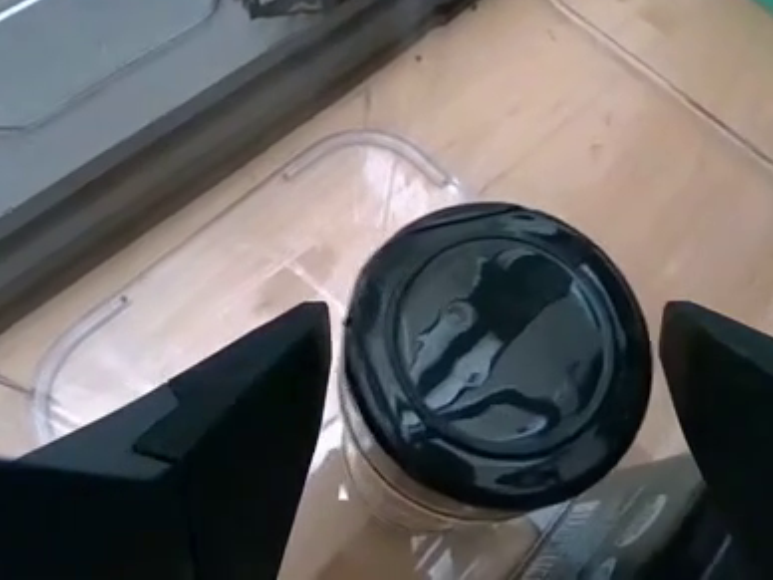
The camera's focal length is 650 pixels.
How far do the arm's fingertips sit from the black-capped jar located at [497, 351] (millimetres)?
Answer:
Approx. 25 mm.
